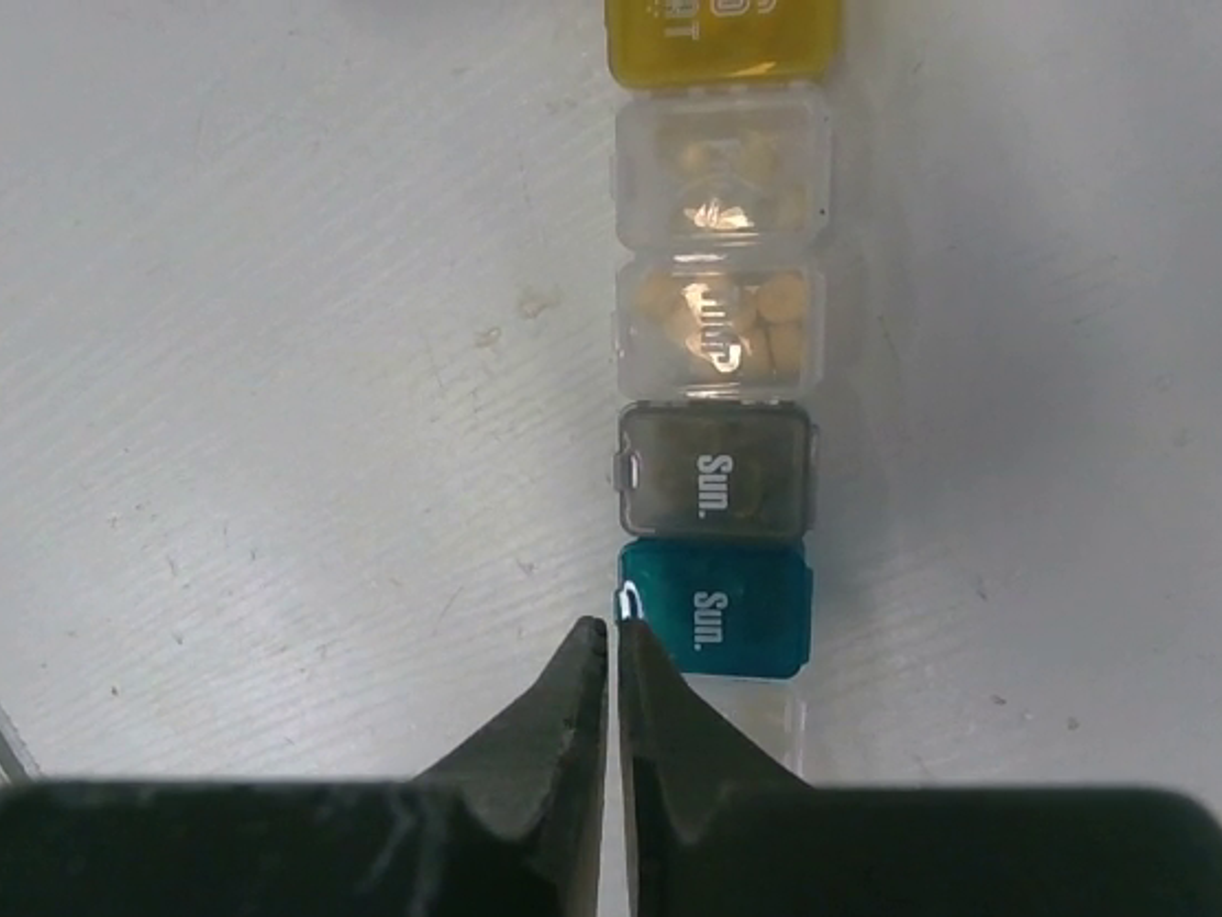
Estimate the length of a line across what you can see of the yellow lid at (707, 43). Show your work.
True size ≈ 4.3 cm
Opposite edges: (609, 43), (836, 43)
Size in pixels = 836 - 609 = 227 px
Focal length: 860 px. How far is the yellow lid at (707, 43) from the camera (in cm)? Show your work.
Distance = focal length * true size / size in pixels = 860 * 4.3 / 227 = 16.3 cm
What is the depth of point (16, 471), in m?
0.23
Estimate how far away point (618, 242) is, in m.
0.19
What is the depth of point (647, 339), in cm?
19.0
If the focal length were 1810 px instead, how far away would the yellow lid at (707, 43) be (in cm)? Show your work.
Distance = focal length * true size / size in pixels = 1810 * 4.3 / 227 = 34.3 cm
